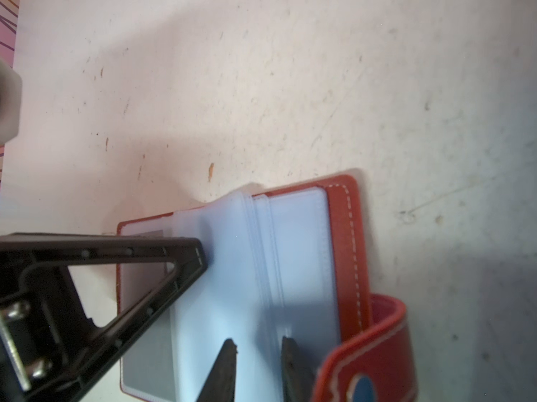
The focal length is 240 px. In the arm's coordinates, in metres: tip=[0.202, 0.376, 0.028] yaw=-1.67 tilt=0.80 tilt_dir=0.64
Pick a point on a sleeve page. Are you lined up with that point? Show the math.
Sleeve page: pixel (209, 297)
Going straight down, the gripper lands at: (265, 342)
Error right in the picture ≈ -0.032 m
Error up in the picture ≈ 0.014 m
Picture right, in the arm's axes = (cos(yaw), sin(yaw)) = (cos(-1.67), sin(-1.67)) = (-0.099, -0.995)
Picture up, in the arm's axes = (-sin(yaw), cos(yaw)) = (0.995, -0.099)
Move = error right × picture right + error up × picture up = -0.032 × (-0.099, -0.995) + 0.014 × (0.995, -0.099) = (0.017, 0.030) m
Target = tip + move = (0.202, 0.376) + (0.017, 0.030) = (0.219, 0.406) m
Length of the move = √(0.017² + 0.030²) = 0.034 m
Lined up (within 0.02 m)? 0.034 ≥ 0.02, so no
